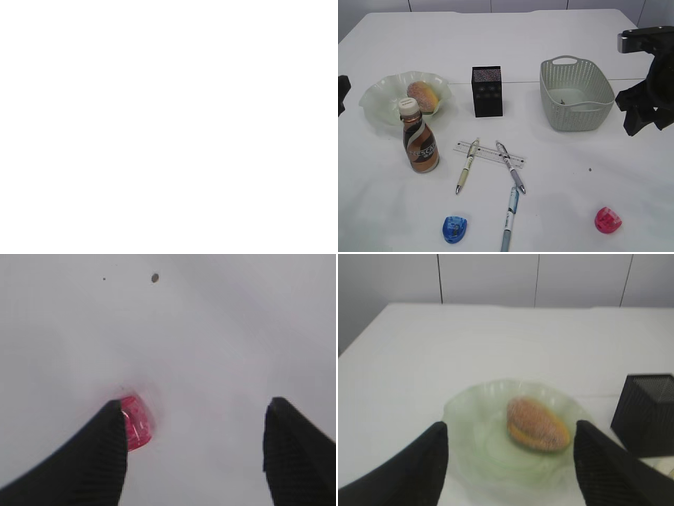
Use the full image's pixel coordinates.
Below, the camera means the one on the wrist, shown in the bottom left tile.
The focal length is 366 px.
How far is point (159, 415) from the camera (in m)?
0.288
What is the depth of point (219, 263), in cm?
27.3
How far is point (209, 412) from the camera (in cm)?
28.8
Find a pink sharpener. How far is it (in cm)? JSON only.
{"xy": [136, 423], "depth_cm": 27.5}
